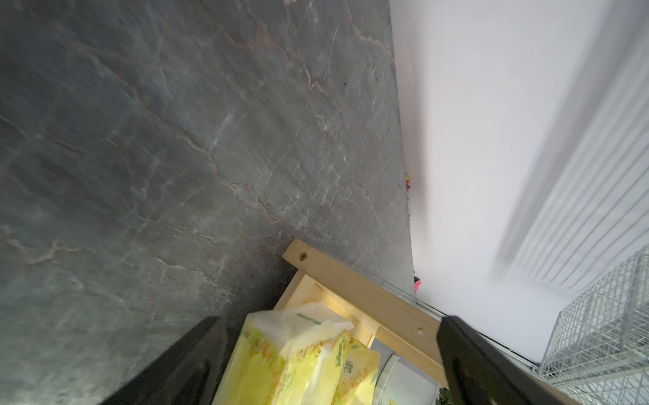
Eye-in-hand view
Q1. Does the end effector need a leftward or rightward shift to align with the yellow-green tissue pack seen at (289, 355)?
A1. left

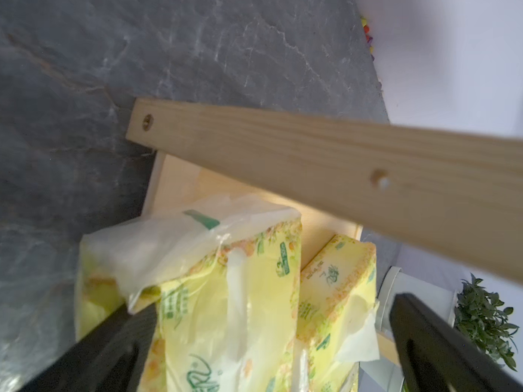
Q2. Does the end effector need a leftward or rightward shift to align with the yellow-green tissue pack seen at (336, 310)?
A2. right

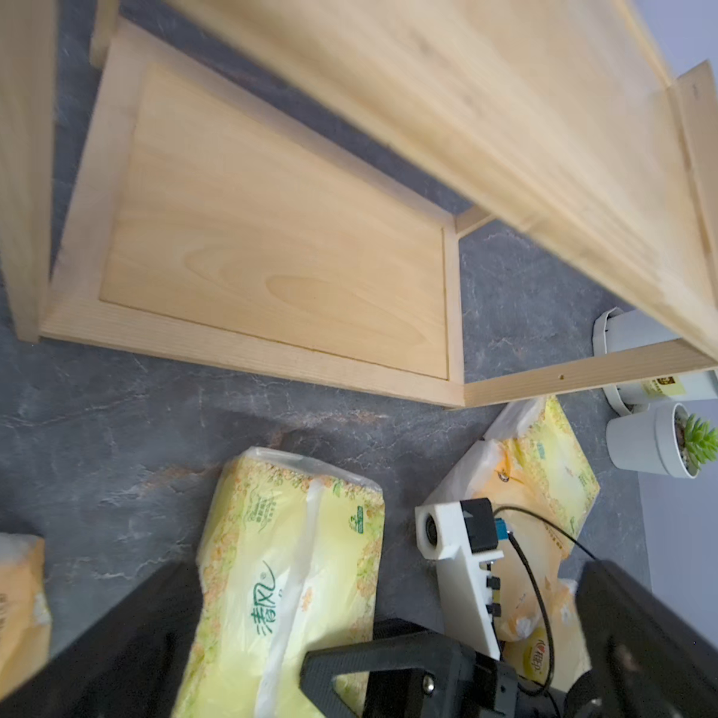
Q3. Does the end effector need a leftward or rightward shift to align with the yellow-green tissue pack seen at (294, 527)?
A3. left

